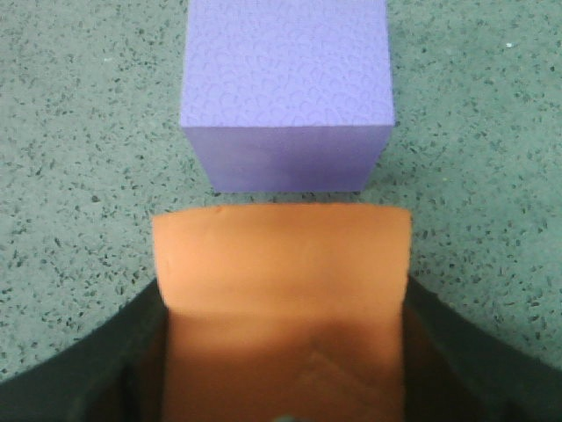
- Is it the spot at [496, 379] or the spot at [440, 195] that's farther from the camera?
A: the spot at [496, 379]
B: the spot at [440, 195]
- B
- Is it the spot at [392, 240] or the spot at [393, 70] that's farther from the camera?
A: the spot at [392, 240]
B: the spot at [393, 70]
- B
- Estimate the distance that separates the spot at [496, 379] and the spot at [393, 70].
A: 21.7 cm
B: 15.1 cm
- B
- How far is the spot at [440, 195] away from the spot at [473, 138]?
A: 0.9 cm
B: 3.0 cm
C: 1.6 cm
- B
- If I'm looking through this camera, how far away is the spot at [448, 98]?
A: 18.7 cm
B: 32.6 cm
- A
